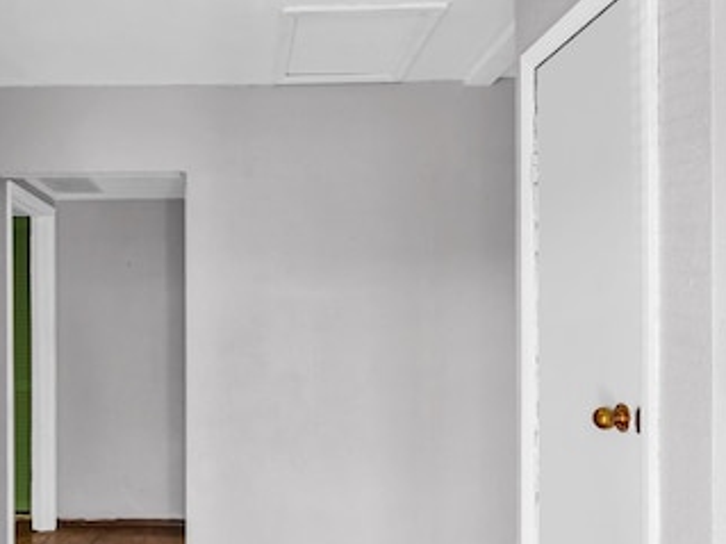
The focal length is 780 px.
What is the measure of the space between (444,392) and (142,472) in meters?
2.21

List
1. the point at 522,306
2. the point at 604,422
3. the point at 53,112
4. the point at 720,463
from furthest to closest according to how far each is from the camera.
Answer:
the point at 53,112 > the point at 522,306 > the point at 604,422 > the point at 720,463

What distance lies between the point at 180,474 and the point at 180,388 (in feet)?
1.81

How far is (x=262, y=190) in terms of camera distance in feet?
11.7

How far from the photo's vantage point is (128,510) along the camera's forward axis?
15.6 ft

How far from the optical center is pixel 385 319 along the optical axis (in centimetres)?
363

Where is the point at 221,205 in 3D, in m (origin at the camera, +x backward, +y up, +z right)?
(-3.54, 0.30, -0.65)

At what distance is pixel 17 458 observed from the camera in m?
4.69

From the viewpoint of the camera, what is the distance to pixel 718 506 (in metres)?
1.47

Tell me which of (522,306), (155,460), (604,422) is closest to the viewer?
(604,422)

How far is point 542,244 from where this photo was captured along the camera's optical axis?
235 cm

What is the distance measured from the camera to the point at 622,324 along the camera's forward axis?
6.07 ft

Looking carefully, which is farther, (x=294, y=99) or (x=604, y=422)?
(x=294, y=99)

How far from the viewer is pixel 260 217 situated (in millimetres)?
3562

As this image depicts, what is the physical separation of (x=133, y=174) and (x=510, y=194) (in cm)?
175

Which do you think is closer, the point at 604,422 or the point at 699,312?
the point at 699,312

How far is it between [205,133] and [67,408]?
7.42 ft

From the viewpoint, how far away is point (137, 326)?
4.85 meters

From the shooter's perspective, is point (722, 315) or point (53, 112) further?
point (53, 112)

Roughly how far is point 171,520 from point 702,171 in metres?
4.10

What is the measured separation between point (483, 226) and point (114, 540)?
2.77 m

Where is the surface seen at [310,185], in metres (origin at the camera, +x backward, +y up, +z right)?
(-3.61, 0.39, -0.25)

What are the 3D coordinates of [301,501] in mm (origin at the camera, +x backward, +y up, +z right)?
(-3510, -1047, -283)
